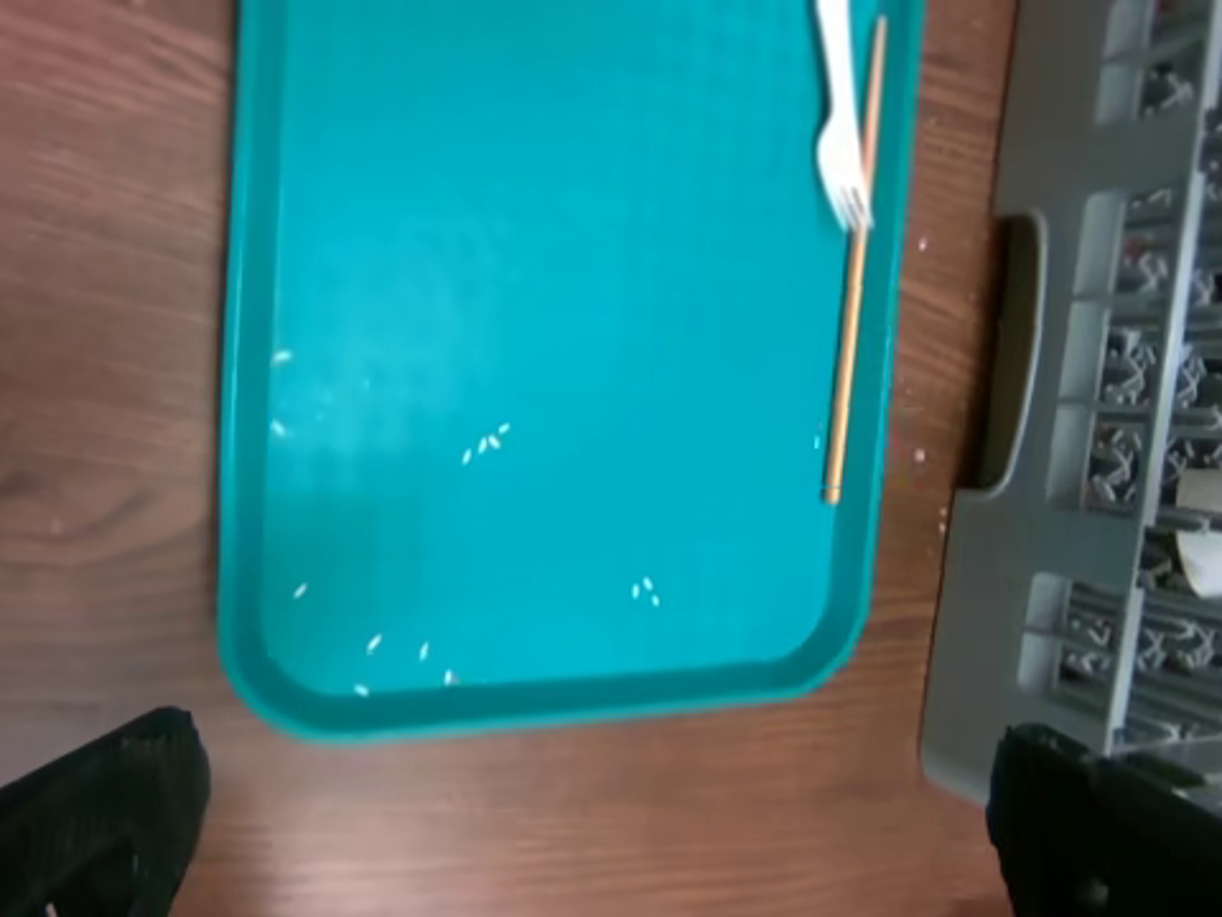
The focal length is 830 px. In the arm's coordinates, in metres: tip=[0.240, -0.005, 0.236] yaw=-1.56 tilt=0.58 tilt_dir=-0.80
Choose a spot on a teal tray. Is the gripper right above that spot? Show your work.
Teal tray: pixel (538, 543)
Going straight down, the gripper lands at: (326, 507)
Gap right in the picture ≈ 0.087 m
Gap up in the picture ≈ -0.019 m
Picture right, in the arm's axes = (cos(yaw), sin(yaw)) = (cos(-1.56), sin(-1.56)) = (0.011, -1.000)
Picture up, in the arm's axes = (-sin(yaw), cos(yaw)) = (1.000, 0.011)
Move = gap right · picture right + gap up · picture up = 0.087 · (0.011, -1.000) + (-0.019) · (1.000, 0.011) = (-0.018, -0.087) m
Target = tip + move = (0.240, -0.005) + (-0.018, -0.087) = (0.222, -0.092) m
Length of the move = √((-0.018)² + (-0.087)²) = 0.089 m
Lined up (within 0.02 m)? 0.089 ≥ 0.02, so no
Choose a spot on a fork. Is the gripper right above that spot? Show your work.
Fork: pixel (838, 136)
Going straight down, the gripper lands at: (326, 507)
Gap right in the picture ≈ 0.235 m
Gap up in the picture ≈ 0.169 m
Picture right, in the arm's axes = (cos(yaw), sin(yaw)) = (cos(-1.56), sin(-1.56)) = (0.011, -1.000)
Picture up, in the arm's axes = (-sin(yaw), cos(yaw)) = (1.000, 0.011)
Move = gap right · picture right + gap up · picture up = 0.235 · (0.011, -1.000) + 0.169 · (1.000, 0.011) = (0.172, -0.233) m
Target = tip + move = (0.240, -0.005) + (0.172, -0.233) = (0.412, -0.238) m
Length of the move = √(0.172² + (-0.233)²) = 0.290 m
Lined up (within 0.02 m)? 0.290 ≥ 0.02, so no
